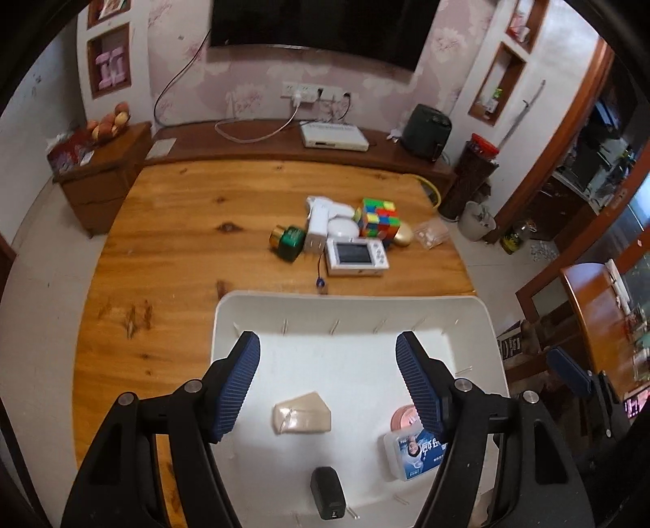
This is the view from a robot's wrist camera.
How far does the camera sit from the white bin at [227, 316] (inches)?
8.8 in.
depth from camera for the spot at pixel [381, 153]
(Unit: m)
1.177 m.
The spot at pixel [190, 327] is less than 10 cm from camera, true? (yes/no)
No.
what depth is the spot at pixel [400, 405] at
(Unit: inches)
10.4 in.
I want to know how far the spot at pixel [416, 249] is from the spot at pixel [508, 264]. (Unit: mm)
1607 mm.
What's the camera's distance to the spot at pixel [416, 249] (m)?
0.420 m.
